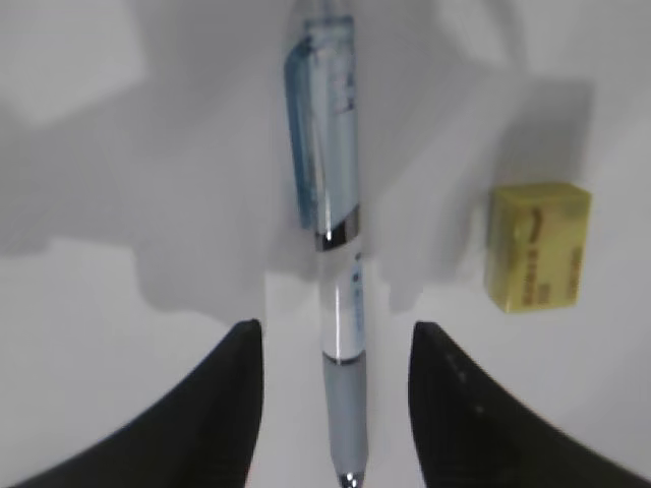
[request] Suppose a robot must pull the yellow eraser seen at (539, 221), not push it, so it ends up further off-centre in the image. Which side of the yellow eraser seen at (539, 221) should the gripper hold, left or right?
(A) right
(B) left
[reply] A
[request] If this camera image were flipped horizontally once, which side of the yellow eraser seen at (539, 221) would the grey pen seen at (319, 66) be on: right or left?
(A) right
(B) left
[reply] A
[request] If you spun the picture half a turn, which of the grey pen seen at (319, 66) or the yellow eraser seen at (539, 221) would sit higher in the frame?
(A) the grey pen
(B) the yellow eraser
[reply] B
